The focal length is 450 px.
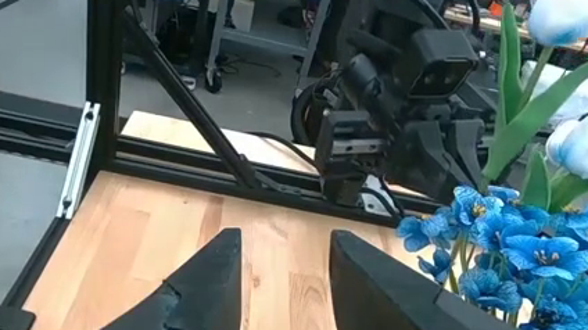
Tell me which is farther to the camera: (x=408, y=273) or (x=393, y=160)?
(x=393, y=160)

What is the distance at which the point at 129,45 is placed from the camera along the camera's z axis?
20.45 inches

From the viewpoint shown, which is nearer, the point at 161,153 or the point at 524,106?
the point at 524,106

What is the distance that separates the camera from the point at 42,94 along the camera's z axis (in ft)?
7.294

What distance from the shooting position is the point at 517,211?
268 millimetres

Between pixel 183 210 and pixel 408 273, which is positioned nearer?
pixel 408 273

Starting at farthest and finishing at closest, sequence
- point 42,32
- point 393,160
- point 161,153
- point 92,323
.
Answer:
point 42,32 → point 161,153 → point 92,323 → point 393,160

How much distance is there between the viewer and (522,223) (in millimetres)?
234

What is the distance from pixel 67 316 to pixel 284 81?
2808 millimetres

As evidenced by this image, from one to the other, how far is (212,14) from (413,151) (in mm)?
2575

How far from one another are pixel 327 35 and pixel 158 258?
8.243 feet

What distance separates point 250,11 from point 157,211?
8.229ft

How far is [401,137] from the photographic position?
0.358m

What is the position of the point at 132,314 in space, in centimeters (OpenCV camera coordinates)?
(-2.3, 2.1, 6.2)

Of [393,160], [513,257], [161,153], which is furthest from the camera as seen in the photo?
[161,153]

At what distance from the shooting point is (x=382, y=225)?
27.14 inches

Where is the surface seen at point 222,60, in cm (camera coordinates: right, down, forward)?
(-48.4, -69.9, 295.6)

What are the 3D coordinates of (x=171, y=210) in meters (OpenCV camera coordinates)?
(-0.167, 0.061, 0.591)

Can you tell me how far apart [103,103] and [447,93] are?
411 mm

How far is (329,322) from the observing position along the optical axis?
1.687 feet

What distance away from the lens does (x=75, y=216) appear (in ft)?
1.743

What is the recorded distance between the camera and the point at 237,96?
2.781 meters

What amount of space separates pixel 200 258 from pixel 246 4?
118.07 inches
